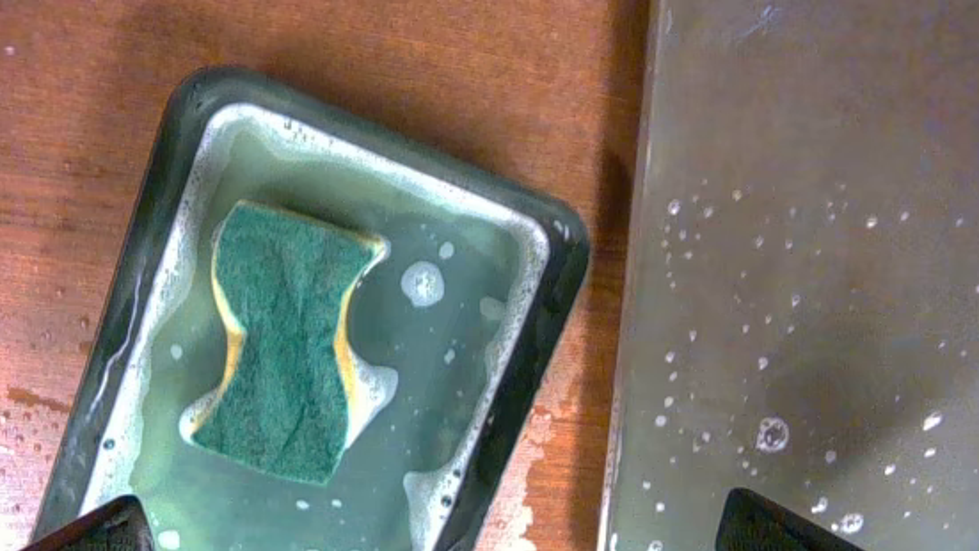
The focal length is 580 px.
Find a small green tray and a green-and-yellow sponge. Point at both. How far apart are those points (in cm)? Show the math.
Small green tray: pixel (135, 356), depth: about 26.8 cm
Green-and-yellow sponge: pixel (286, 338), depth: about 25.3 cm
Offset in the image plane: about 7.6 cm
Depth offset = 26.8 - 25.3 = 1.5 cm
Total distance = sqrt(offset in the image plane^2 + depth offset^2) = sqrt(7.6^2 + 1.5^2) = 7.7 cm
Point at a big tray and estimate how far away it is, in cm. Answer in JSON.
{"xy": [830, 267], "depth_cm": 32.6}
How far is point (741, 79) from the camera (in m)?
0.302
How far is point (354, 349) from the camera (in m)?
0.286
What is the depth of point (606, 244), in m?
0.304
